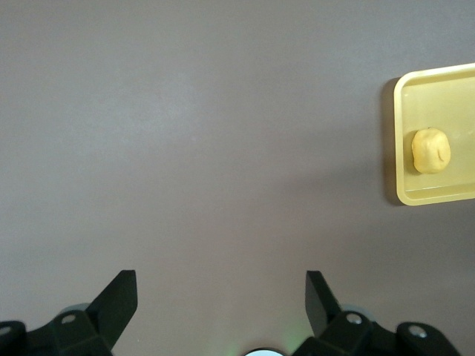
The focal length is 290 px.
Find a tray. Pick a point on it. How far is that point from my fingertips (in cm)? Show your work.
Where the fingertips would meet: at (221, 289), depth ≈ 16.4 cm
Tray: at (433, 98), depth ≈ 56.6 cm
Ahead = object depth − fingertip depth = 56.6 − 16.4 = 40.2 cm
Right of the fingertips ≈ 39.4 cm
Down from the fingertips ≈ -22.7 cm
Distance = √(ahead² + right² + down²) = √(40.2² + 39.4² + (-22.7)²) = 60.7 cm
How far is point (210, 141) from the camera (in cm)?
59.1
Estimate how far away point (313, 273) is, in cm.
14.5
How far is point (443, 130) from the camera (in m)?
0.578
